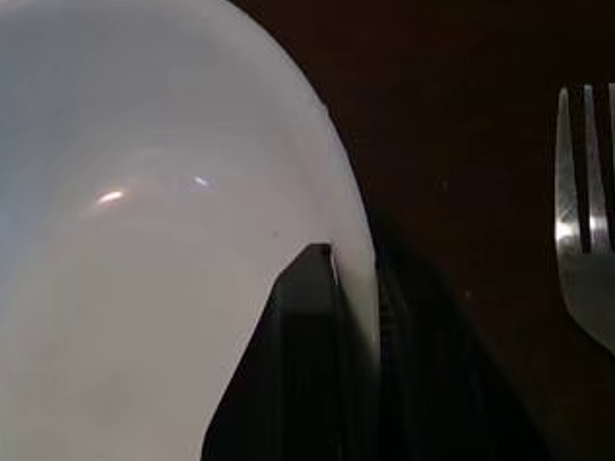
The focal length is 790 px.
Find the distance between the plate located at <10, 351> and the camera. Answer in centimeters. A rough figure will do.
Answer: Roughly 16 cm from the viewpoint.
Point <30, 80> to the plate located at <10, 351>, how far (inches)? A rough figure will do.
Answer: Estimated: 2 in.
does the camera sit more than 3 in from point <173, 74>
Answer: Yes.
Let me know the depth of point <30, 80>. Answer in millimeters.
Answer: Roughly 147 mm.
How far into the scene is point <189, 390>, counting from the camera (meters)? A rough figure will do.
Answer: That's 0.14 m.
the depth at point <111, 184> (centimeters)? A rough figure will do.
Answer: About 16 cm from the camera.
